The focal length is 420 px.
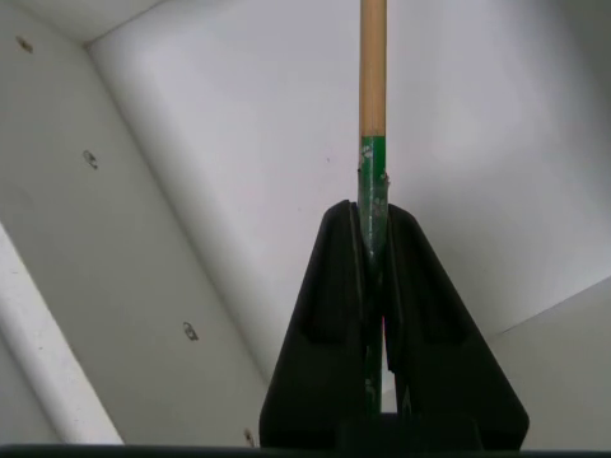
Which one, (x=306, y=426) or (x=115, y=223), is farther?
(x=115, y=223)

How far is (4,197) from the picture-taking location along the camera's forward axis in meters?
0.153

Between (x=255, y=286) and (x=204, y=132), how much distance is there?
0.105 metres

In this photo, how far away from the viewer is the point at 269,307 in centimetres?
27.2

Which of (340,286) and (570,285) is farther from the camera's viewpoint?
(570,285)

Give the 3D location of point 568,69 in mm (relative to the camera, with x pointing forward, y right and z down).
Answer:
(249, 165, -101)

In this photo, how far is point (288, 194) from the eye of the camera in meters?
0.268

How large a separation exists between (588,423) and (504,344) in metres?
0.088

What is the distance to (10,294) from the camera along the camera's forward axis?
0.142m

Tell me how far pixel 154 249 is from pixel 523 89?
24.1cm

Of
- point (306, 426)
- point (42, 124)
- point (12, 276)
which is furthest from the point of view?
point (42, 124)

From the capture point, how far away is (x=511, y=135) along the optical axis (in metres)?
0.254

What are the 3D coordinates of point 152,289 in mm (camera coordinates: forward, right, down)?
(207, -74, 29)

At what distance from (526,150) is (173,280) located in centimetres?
22.6

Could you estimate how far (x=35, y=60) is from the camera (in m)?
0.219

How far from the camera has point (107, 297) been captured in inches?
6.83

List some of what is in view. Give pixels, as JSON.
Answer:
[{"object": "chopsticks", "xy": [373, 76]}]

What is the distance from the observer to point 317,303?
91mm
